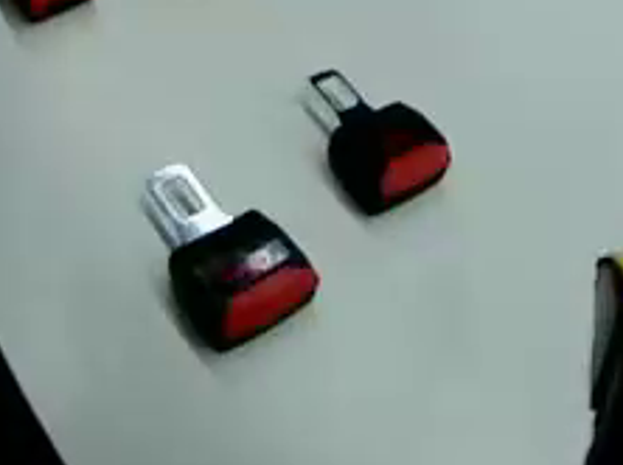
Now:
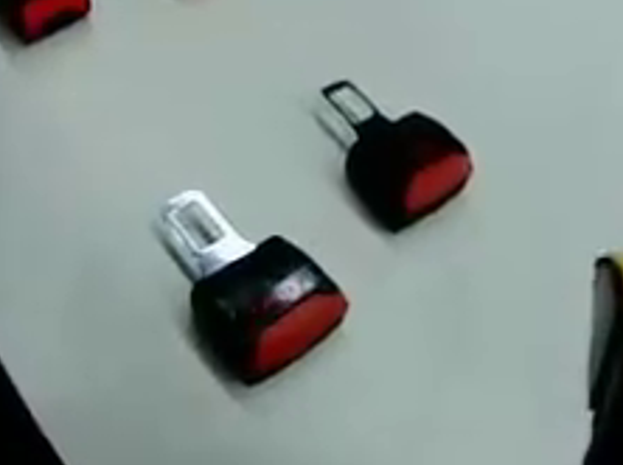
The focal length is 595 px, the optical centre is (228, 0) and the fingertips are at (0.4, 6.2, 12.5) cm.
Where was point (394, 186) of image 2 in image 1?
[372, 171]
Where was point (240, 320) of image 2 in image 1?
[214, 288]
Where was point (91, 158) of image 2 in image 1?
[86, 132]
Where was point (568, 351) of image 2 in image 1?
[565, 351]
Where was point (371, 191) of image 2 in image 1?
[351, 176]
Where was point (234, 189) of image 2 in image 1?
[218, 166]
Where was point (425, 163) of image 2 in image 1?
[402, 151]
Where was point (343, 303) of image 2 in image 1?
[314, 278]
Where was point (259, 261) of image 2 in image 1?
[235, 233]
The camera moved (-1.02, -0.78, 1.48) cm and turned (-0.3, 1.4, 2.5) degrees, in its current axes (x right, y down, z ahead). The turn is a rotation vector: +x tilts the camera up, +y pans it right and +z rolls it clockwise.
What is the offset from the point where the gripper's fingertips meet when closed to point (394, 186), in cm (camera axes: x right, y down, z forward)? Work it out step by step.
Match in image 1: (372, 171)
Lens distortion: too large to triangulate
Depth ≈ 25.1 cm
Right of the camera ≈ 7.5 cm
Down from the camera ≈ 8.4 cm
Offset = (right, down, depth) - fingertips = (7.5, 8.4, 25.1) - (0.4, 6.2, 12.5) = (7.1, 2.2, 12.6) cm
Between the fingers? no
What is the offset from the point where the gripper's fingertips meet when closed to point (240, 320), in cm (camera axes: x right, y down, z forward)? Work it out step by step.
Match in image 1: (214, 288)
Lens distortion: too large to triangulate
Depth ≈ 19.6 cm
Right of the camera ≈ 0.5 cm
Down from the camera ≈ 11.8 cm
Offset = (right, down, depth) - fingertips = (0.5, 11.8, 19.6) - (0.4, 6.2, 12.5) = (0.1, 5.6, 7.1) cm
Between the fingers? no
